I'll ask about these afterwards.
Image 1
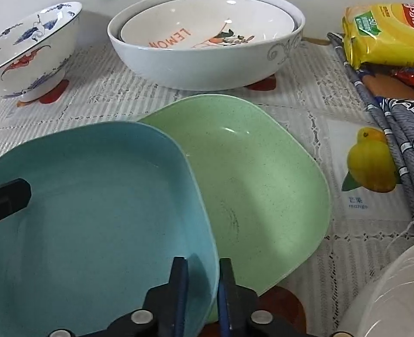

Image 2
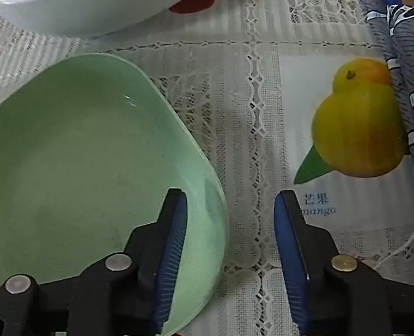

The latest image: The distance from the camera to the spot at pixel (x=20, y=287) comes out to 7.1 centimetres.
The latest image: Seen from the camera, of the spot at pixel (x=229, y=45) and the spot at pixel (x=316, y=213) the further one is the spot at pixel (x=229, y=45).
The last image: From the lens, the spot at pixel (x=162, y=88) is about 17.7 centimetres away.
